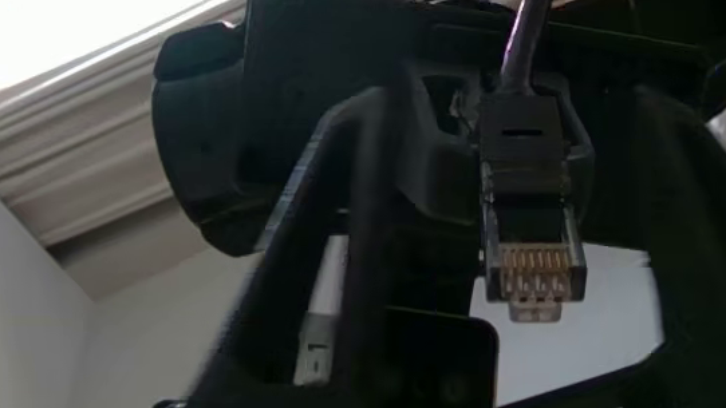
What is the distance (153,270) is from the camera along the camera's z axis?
386.4cm

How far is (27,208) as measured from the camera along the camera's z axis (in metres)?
3.760

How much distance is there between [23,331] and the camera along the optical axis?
11.351 feet

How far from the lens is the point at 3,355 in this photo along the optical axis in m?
3.323

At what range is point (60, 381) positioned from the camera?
11.595ft

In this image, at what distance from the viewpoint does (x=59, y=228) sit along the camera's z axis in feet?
12.473

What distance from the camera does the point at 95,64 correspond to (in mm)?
3419
